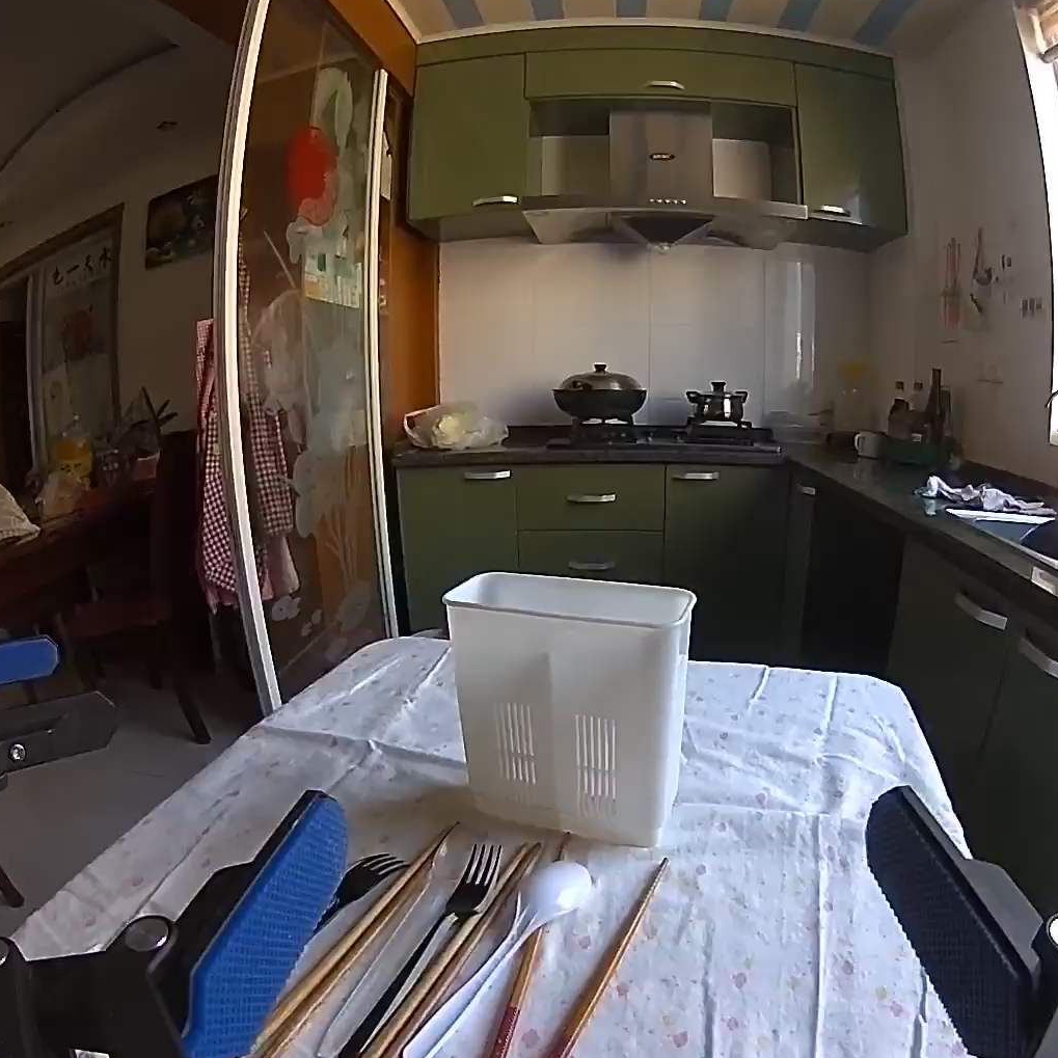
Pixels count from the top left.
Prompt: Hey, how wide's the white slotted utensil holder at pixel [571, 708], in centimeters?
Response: 14.0 centimeters

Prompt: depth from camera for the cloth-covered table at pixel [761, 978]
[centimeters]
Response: 29.0 centimeters

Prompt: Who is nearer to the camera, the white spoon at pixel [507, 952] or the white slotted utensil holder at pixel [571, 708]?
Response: the white spoon

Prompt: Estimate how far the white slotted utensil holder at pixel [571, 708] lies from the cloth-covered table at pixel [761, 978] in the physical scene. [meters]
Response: 0.187 meters

